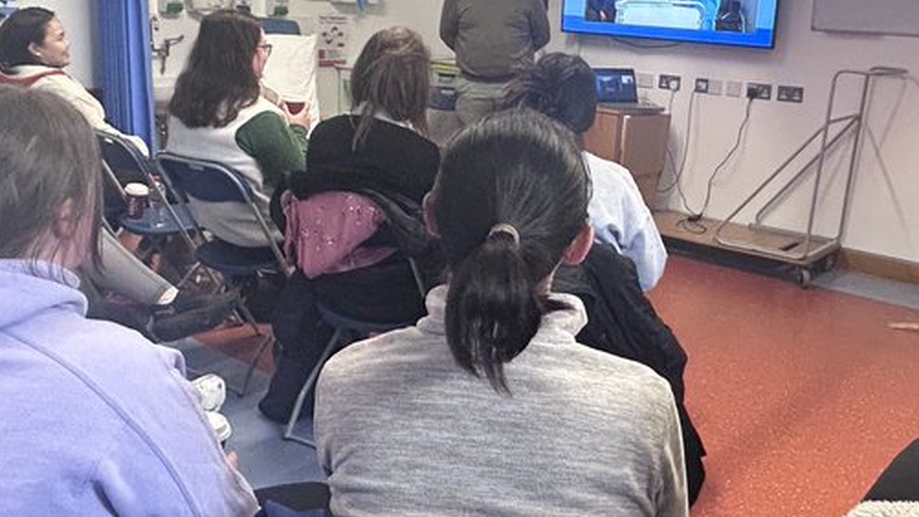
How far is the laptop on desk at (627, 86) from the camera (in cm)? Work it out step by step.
Edge pixels: (598, 106), (659, 106)
Real size ~ 35.3 cm
Apparent size = 659 - 598 = 61 px
Focal length ~ 880 px
Distance from the camera = focal length * real size / apparent size = 880 * 35.3 / 61 = 509.2 cm
